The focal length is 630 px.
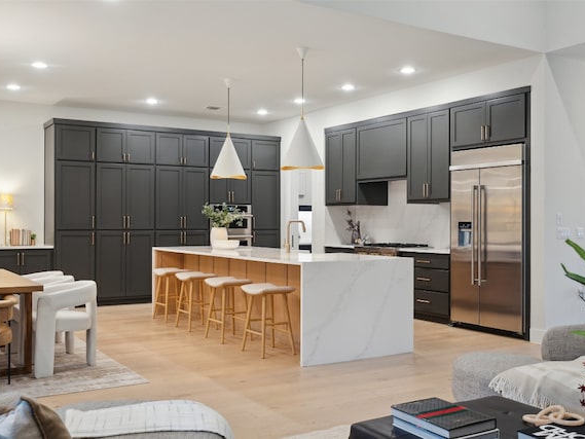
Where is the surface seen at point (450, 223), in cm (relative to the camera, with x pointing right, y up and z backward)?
(172, -4, -687)

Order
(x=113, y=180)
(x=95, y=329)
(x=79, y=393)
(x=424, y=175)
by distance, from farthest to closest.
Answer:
(x=113, y=180) → (x=424, y=175) → (x=95, y=329) → (x=79, y=393)

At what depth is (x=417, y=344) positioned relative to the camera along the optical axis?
584cm

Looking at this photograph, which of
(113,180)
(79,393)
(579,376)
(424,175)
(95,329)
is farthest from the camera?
(113,180)

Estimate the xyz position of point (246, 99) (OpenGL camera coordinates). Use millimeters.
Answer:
(-614, 1598, -8414)

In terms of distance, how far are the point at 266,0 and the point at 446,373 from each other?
308cm

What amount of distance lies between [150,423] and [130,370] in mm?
3047

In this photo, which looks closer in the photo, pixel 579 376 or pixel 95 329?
pixel 579 376

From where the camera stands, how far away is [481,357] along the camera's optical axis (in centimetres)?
339

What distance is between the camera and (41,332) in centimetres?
457

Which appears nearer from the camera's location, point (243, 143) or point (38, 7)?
point (38, 7)

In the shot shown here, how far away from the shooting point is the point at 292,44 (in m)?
5.79

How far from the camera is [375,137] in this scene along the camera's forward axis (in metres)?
8.01

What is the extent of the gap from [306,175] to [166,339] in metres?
4.61

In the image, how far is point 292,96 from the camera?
8.21 meters

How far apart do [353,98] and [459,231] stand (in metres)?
2.52

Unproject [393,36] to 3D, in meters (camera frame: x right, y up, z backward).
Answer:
(0.88, 1.60, -5.53)

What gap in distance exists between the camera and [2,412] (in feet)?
5.72

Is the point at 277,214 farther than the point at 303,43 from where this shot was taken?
Yes

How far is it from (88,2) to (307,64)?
2.46 meters

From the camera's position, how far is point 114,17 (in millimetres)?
5072

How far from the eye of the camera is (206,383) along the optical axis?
445 centimetres

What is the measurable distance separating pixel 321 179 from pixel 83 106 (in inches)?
138
